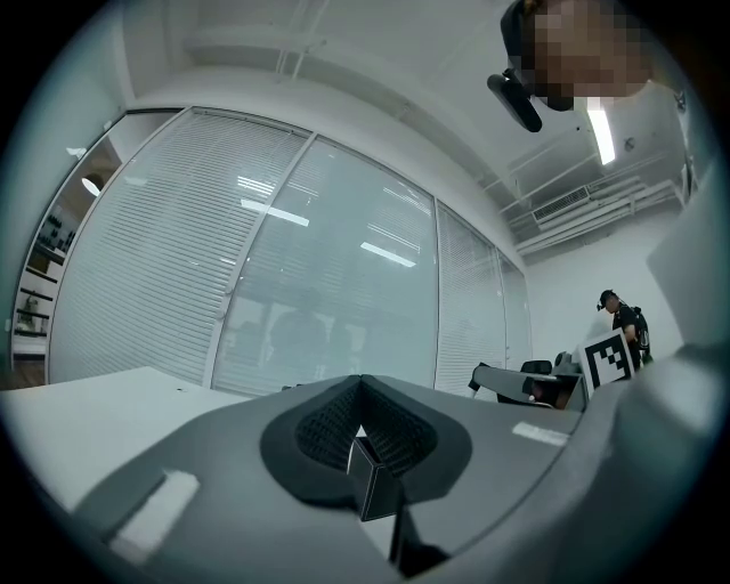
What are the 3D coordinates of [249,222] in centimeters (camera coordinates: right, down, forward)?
(-50.8, -30.4, 64.6)

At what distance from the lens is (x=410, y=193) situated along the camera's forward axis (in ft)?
3.92

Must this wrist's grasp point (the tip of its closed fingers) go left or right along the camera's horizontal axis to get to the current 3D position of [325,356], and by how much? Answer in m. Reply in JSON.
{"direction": "left", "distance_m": 0.170}

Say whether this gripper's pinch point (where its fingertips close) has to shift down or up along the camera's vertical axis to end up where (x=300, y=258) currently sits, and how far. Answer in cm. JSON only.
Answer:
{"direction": "up", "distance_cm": 20.0}

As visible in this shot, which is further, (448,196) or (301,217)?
(448,196)

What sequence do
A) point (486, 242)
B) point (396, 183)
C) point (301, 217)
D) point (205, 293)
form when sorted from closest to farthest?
point (205, 293), point (301, 217), point (396, 183), point (486, 242)

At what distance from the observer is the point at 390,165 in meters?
1.15

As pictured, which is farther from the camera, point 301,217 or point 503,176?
point 503,176

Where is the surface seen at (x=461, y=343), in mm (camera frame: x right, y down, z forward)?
(670, 363, 1072)

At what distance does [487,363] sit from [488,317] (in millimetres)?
398

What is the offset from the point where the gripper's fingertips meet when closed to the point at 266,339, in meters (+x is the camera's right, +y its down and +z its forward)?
(-0.384, 0.130, 0.484)

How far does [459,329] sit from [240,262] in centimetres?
131.0

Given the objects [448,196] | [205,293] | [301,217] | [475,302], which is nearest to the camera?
[205,293]

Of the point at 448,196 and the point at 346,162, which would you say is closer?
the point at 346,162

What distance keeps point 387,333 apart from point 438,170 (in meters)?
1.81

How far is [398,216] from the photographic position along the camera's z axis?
3.490ft

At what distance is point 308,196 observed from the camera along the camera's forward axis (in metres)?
0.81

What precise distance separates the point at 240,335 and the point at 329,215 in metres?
0.69

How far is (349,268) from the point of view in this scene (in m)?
0.82

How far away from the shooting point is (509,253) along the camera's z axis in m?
1.97

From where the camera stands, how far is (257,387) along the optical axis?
1.761ft

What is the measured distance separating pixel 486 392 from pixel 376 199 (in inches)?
67.44

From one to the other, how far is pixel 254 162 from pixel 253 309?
796 millimetres

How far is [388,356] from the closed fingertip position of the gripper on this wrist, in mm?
754

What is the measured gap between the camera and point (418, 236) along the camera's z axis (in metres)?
1.10

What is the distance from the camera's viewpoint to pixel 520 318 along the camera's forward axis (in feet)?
5.77

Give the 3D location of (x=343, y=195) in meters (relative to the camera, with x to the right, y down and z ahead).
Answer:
(-0.118, -0.552, 0.906)
